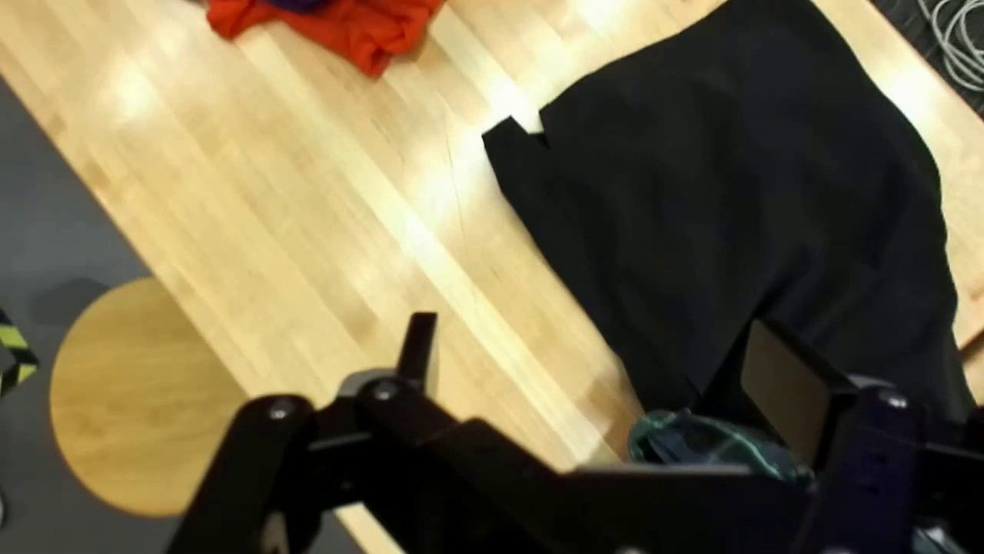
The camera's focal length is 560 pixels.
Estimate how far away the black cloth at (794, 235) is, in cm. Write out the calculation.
Real size ≈ 25.8 cm
Opposite edges: (605, 338), (932, 161)
Apparent size = √((932 - 605)² + (338 - 161)²) = 372 px
Depth = focal length · real size / apparent size = 560 · 25.8 / 372 = 38.8 cm
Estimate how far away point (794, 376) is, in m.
0.137
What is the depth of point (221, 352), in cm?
45.7
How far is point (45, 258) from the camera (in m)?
1.443
